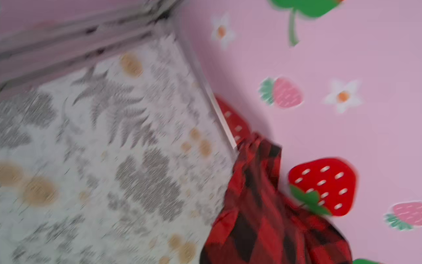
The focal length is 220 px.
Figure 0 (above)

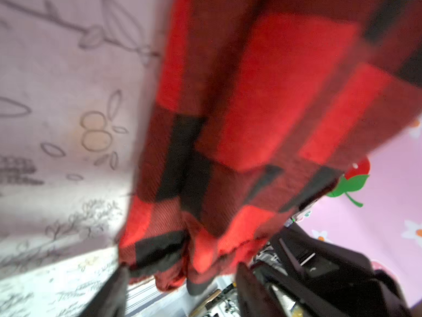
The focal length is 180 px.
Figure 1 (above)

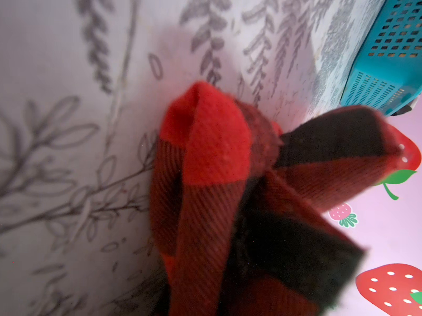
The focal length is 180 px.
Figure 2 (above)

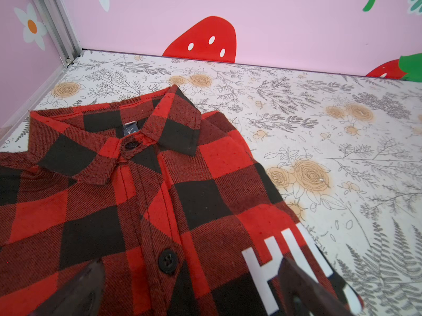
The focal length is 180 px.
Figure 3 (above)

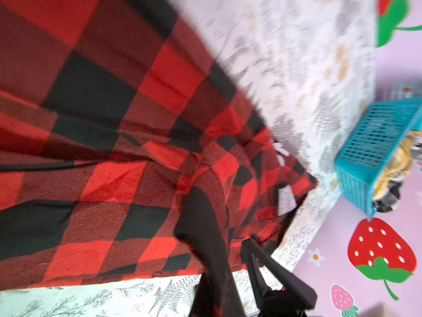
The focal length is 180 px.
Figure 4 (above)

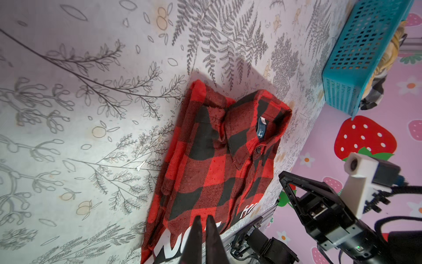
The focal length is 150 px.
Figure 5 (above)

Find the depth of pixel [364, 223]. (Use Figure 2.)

roughly 58.9 centimetres

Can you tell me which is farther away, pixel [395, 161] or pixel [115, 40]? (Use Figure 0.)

pixel [115, 40]

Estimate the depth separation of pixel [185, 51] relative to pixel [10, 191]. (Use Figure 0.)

roughly 16.7 centimetres

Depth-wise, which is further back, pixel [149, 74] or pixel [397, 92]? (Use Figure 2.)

pixel [397, 92]

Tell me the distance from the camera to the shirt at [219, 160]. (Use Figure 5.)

roughly 17.7 centimetres

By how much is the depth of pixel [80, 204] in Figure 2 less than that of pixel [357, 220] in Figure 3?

15.3 centimetres

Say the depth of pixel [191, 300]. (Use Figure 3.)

roughly 11.2 centimetres

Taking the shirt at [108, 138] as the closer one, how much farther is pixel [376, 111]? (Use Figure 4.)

roughly 28.8 centimetres

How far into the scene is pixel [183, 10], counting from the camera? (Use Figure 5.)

roughly 12.3 centimetres

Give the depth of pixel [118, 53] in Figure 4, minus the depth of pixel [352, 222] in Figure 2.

-47.8 centimetres

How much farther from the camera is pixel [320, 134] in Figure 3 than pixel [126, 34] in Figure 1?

21.6 centimetres

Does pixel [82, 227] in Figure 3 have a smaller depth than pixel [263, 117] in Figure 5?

yes

